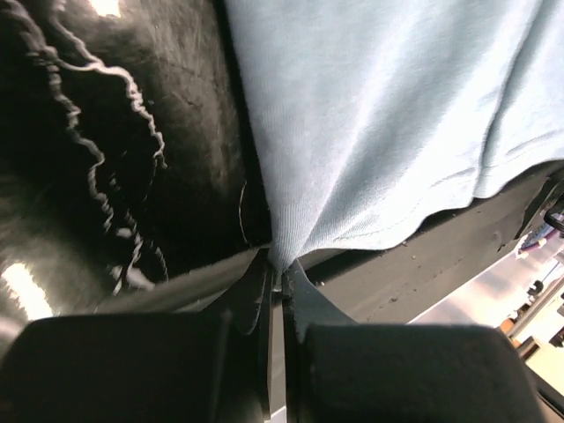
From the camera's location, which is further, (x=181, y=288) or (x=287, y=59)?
(x=181, y=288)

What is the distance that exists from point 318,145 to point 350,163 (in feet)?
0.079

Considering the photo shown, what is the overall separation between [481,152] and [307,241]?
0.125 meters

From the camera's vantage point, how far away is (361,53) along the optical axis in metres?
0.105

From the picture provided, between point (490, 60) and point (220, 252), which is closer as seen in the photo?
point (220, 252)

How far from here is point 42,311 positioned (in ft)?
0.300

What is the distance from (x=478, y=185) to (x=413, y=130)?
0.326ft

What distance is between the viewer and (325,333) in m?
0.033

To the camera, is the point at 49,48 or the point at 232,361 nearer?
the point at 232,361

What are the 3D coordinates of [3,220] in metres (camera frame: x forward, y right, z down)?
(0.073, -0.060, 0.001)

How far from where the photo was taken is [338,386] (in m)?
0.030

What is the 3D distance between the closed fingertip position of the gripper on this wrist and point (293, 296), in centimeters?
5.5

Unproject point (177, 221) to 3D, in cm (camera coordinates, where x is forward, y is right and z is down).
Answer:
(10.0, -3.1, 0.2)

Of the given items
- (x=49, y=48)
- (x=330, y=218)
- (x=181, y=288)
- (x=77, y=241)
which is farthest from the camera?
(x=330, y=218)

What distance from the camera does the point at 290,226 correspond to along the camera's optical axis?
4.96 inches

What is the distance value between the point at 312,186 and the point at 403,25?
6.0cm

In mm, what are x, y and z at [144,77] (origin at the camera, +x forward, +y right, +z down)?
(73, -30, -29)

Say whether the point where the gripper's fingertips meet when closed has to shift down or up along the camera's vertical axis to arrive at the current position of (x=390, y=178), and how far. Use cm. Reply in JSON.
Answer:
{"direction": "up", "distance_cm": 3.5}

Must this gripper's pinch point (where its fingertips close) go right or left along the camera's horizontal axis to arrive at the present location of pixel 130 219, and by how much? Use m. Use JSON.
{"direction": "left", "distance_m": 0.039}

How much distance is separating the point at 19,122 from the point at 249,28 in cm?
5.2

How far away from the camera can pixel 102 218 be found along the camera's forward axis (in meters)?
0.086

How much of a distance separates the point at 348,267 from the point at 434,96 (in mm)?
91

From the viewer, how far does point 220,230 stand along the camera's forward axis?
11.2 cm

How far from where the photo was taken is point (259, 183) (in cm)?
11.0

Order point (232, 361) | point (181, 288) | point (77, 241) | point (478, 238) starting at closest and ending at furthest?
point (232, 361) → point (77, 241) → point (181, 288) → point (478, 238)

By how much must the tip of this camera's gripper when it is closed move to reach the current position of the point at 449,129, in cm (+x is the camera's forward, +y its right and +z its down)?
(0.9, 7.9, -5.9)

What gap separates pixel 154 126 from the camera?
80mm
